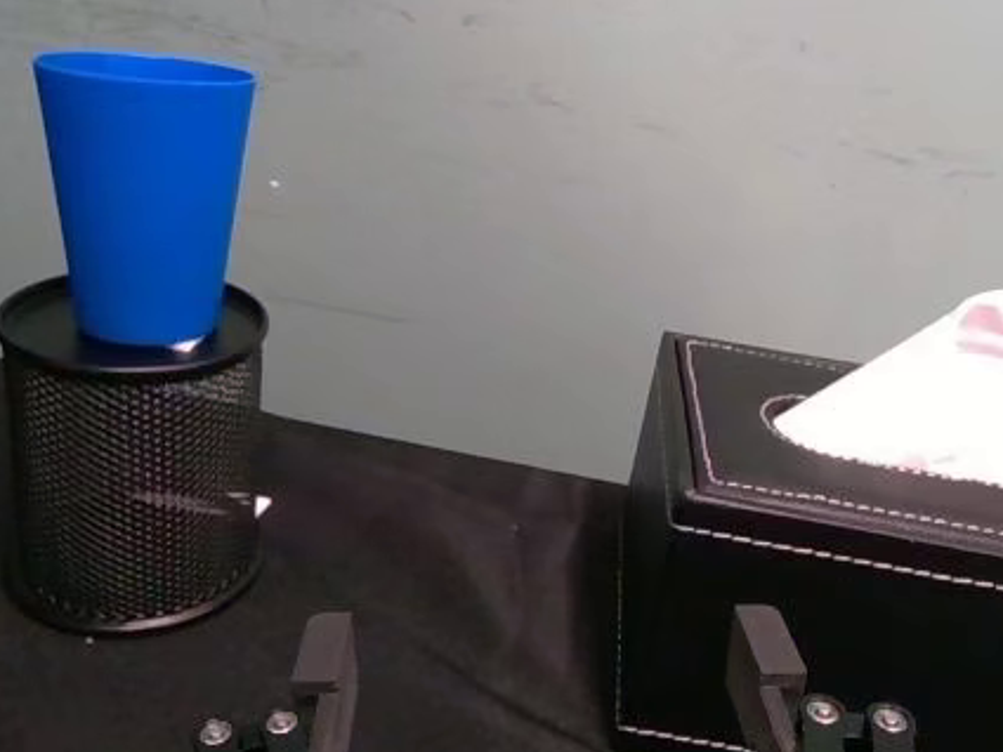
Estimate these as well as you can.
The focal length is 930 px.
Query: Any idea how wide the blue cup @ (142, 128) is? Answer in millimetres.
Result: Around 50 millimetres, I'd say.
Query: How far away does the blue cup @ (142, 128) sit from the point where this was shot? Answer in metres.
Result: 0.251 metres, roughly.
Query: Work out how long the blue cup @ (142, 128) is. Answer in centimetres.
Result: About 9.3 centimetres.
